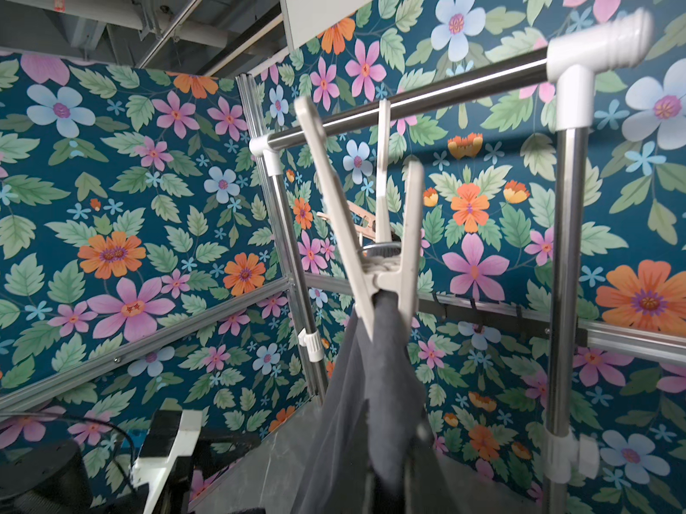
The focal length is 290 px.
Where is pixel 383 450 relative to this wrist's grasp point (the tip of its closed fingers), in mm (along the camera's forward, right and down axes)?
(-32, -4, -9)

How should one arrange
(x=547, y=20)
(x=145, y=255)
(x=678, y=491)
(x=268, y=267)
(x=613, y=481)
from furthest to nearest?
(x=268, y=267) → (x=145, y=255) → (x=613, y=481) → (x=678, y=491) → (x=547, y=20)

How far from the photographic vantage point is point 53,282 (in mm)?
635

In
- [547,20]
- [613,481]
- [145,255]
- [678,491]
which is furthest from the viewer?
[145,255]

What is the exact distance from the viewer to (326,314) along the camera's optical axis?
35.50 inches

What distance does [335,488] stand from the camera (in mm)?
71

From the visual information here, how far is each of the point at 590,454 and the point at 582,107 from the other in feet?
0.928

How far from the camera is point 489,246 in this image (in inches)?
18.44

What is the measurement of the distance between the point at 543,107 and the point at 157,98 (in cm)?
79.1

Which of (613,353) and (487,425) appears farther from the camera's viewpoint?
(487,425)

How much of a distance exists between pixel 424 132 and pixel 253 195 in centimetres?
56.1

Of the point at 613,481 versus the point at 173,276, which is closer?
the point at 613,481

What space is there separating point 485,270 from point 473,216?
0.092m

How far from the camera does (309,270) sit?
0.902m

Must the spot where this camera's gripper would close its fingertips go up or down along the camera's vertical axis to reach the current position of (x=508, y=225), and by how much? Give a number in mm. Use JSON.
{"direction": "up", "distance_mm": 97}

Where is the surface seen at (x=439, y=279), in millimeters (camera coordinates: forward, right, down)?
(566, 198, 41)

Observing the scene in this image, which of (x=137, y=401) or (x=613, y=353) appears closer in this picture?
(x=613, y=353)

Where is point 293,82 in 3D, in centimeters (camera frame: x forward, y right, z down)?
(69.0, -11.0, -38.4)

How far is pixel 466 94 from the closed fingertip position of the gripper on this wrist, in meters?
0.267

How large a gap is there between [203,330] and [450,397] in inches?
25.37

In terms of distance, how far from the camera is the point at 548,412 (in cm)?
25.4

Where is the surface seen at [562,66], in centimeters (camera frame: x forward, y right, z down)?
(19.9, 16.9, -13.8)

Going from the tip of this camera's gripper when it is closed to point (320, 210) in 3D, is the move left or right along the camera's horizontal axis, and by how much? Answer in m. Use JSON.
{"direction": "left", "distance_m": 0.066}

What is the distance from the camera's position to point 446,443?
690 millimetres

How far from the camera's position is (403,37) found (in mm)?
473

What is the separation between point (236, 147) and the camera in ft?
2.768

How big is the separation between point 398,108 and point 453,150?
211 mm
